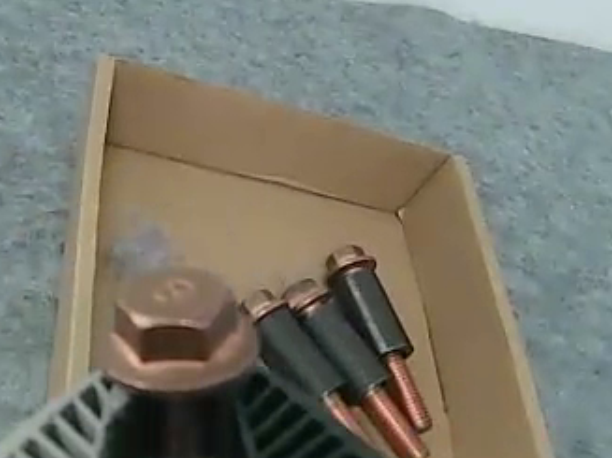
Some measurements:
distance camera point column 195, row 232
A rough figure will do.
Around 36 cm.
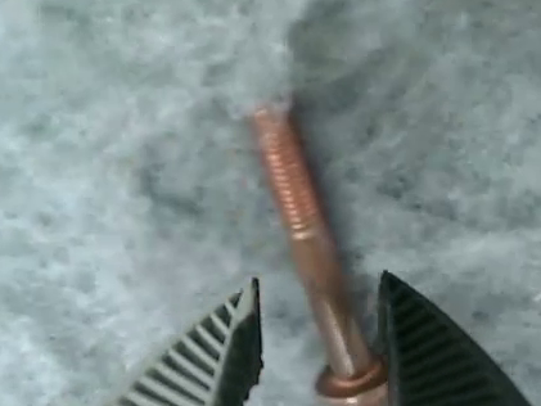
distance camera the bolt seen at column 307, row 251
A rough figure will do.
Around 12 cm.
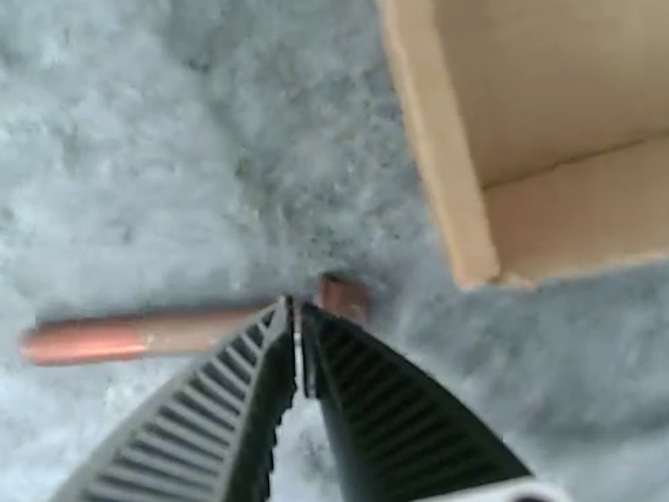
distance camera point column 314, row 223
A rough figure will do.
Around 13 cm.
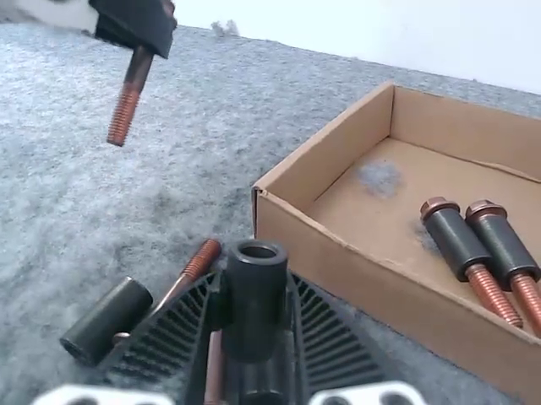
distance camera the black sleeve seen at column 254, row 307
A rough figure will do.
Around 11 cm.
